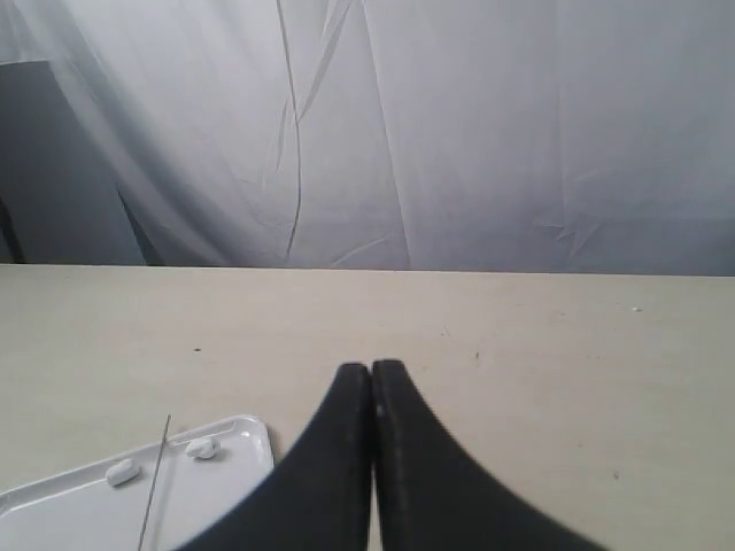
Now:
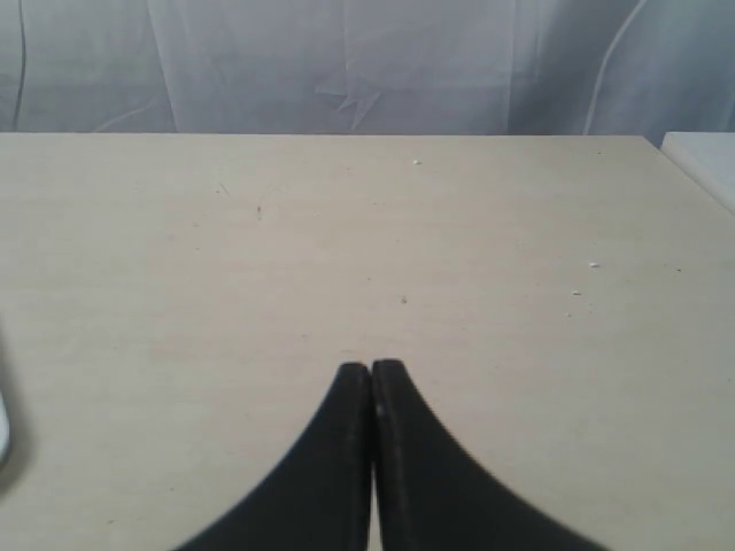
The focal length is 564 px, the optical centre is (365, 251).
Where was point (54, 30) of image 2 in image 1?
[321, 183]
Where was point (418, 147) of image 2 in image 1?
[638, 289]
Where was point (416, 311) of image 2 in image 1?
[625, 489]
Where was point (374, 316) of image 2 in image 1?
[582, 488]
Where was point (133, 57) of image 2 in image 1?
[378, 201]
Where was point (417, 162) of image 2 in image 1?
[636, 308]
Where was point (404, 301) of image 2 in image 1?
[613, 475]
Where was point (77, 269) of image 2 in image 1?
hidden
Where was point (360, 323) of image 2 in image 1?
[567, 494]
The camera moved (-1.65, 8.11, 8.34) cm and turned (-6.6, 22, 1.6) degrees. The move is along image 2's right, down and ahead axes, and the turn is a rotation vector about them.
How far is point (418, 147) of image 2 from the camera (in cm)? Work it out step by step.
In image 1: (638, 289)
Lens distortion: small
Without the rotation = (638, 289) rotated by (6.6, -22, -1.6) degrees = (402, 219)
Parallax in y = 219 − 147 = 72 px
Pixels from centre = 219 − 251 = -32 px
Depth = (focal length × move down − pixels from centre × move ahead) / parallax = (564 × 8.11 − (-32) × 8.34) / 72 = (4574.04 − (-266.88)) / 72 = 4840.92 / 72 = 67.2 cm
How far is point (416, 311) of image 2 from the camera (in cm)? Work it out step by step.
In image 1: (625, 489)
Lens distortion: small
Without the rotation = (625, 489) rotated by (6.6, -22, -1.6) degrees = (392, 394)
Parallax in y = 394 − 311 = 83 px
Pixels from centre = 394 − 251 = 143 px
Depth = (focal length × move down − pixels from centre × move ahead) / parallax = (564 × 8.11 − 143 × 8.34) / 83 = (4574.04 − 1192.62) / 83 = 3381.42 / 83 = 40.7 cm
